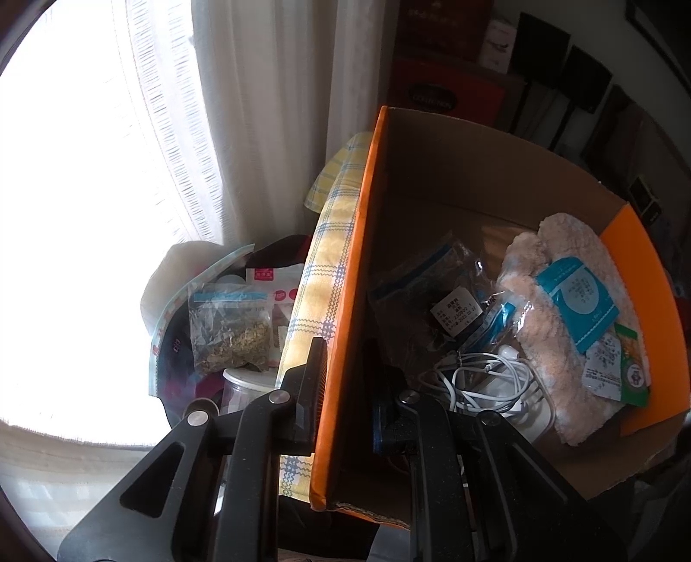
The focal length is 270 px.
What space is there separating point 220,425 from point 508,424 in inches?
3.44

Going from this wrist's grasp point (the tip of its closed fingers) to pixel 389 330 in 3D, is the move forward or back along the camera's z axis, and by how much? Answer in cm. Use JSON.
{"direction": "forward", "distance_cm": 4.0}

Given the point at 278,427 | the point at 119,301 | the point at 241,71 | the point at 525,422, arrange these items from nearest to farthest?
the point at 278,427, the point at 525,422, the point at 241,71, the point at 119,301

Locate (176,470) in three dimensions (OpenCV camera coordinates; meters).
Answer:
(-0.045, 0.052, 0.046)

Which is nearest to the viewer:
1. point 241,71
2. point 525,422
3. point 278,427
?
point 278,427

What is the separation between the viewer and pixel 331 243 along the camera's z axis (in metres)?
0.214

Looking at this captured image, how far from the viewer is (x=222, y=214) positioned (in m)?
0.335

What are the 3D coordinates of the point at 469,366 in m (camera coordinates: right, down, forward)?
(0.079, 0.055, 0.146)

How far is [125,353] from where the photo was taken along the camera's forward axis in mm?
284

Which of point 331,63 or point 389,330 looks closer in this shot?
point 389,330

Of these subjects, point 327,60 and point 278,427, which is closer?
point 278,427

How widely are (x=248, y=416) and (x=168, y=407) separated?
34.9cm

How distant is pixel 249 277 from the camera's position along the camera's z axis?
1.384 feet

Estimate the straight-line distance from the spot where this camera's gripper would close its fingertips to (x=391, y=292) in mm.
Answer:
70

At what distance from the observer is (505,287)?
0.173 meters

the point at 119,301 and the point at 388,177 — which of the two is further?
the point at 119,301

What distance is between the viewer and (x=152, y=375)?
0.920ft

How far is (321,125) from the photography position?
360 millimetres

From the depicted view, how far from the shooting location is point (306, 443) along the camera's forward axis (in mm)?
63

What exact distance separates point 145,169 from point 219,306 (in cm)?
21.6

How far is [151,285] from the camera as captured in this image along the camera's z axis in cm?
30.8

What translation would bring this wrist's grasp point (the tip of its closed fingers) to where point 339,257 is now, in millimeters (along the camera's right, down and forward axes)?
(-3, -52, 75)

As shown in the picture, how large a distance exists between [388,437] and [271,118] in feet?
1.130

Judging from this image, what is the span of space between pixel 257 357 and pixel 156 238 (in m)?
0.223

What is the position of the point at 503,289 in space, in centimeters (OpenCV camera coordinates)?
(12.2, 0.8, 17.4)

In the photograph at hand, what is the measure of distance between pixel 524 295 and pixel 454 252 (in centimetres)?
6.5

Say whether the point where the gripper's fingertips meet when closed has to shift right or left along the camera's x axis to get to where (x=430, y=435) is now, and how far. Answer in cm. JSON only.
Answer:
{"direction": "right", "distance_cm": 2.4}
